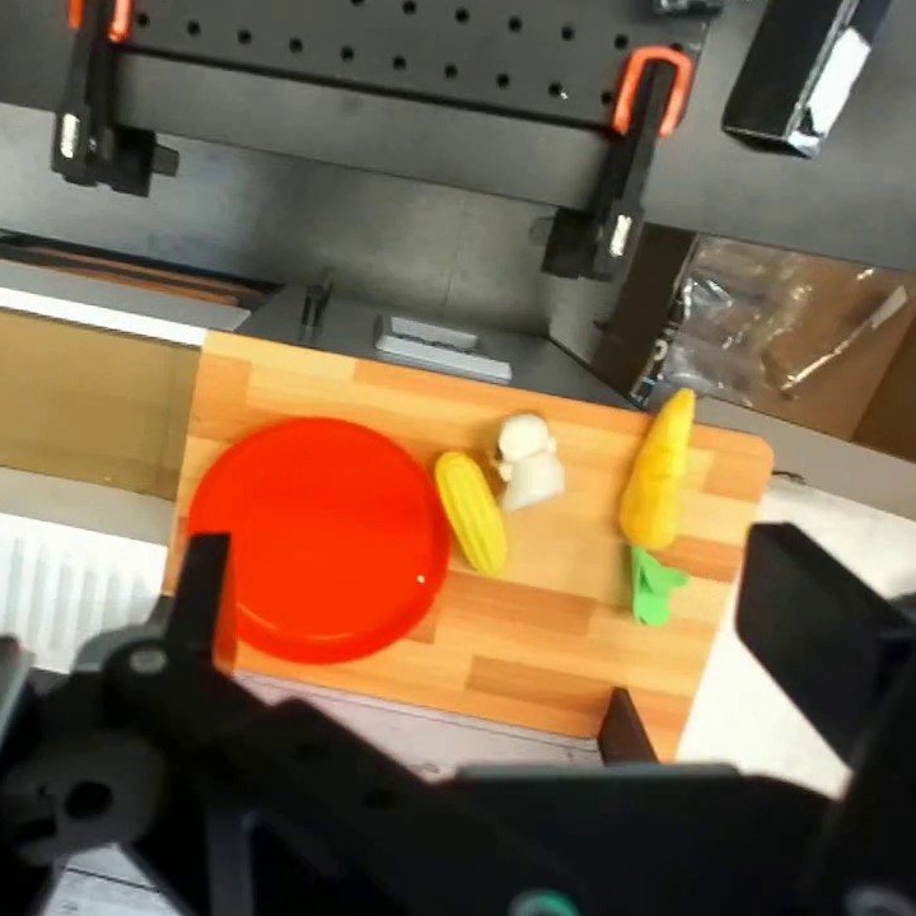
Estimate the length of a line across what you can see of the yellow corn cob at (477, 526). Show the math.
Physical size ≈ 8.9 cm
Opposite edges: (447, 453), (497, 573)
Size in the image = √((497 - 447)² + (573 - 453)²) = 130 px
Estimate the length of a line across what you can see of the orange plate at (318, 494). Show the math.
Physical size ≈ 17.7 cm
Opposite edges: (271, 427), (377, 650)
Size in the image = √((377 - 271)² + (650 - 427)²) = 247 px
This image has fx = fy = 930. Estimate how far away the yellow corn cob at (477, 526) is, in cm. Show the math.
Depth = focal length · physical size / size in the image = 930 · 8.9 / 130 = 63.7 cm
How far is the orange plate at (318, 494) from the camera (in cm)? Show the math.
Depth = focal length · physical size / size in the image = 930 · 17.7 / 247 = 66.6 cm
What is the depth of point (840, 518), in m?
1.161
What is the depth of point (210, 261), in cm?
124.3
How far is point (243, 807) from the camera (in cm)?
9.3
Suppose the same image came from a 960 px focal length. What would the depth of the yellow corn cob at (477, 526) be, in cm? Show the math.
Depth = focal length · physical size / size in the image = 960 · 8.9 / 130 = 65.7 cm
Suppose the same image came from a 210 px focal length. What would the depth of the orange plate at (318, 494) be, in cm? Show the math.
Depth = focal length · physical size / size in the image = 210 · 17.7 / 247 = 15.0 cm
